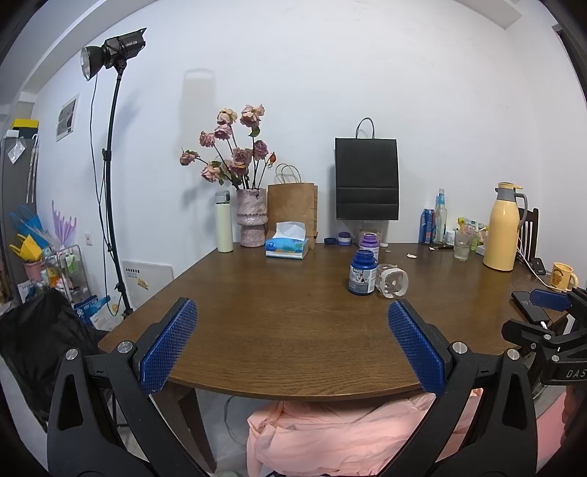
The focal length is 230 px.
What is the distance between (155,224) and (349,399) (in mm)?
1169

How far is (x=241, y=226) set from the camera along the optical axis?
920 mm

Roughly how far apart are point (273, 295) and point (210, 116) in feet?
2.868

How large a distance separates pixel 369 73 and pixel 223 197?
0.866m

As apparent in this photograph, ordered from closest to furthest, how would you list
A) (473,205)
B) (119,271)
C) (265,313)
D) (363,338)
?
(363,338) < (265,313) < (119,271) < (473,205)

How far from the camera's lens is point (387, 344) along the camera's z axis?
31.5 cm

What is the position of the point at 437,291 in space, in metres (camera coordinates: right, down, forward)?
(0.372, 0.147, 0.477)

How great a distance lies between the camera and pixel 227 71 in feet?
2.814

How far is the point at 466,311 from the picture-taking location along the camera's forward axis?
36.4 cm

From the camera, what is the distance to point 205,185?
985 millimetres

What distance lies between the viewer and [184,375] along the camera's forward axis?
0.799 feet

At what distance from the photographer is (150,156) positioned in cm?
97.1

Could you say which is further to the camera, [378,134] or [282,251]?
[378,134]

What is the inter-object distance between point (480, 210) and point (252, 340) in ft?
4.097

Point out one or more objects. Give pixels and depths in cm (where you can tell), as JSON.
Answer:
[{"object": "brown table", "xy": [293, 323], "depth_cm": 39.5}, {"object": "dark blue bottle", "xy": [361, 271], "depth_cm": 48.6}, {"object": "clear glass cup", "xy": [392, 281]}]

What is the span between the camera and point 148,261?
3.578ft

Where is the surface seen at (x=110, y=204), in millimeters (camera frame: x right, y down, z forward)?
(-733, -117, 692)

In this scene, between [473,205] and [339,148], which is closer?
[339,148]
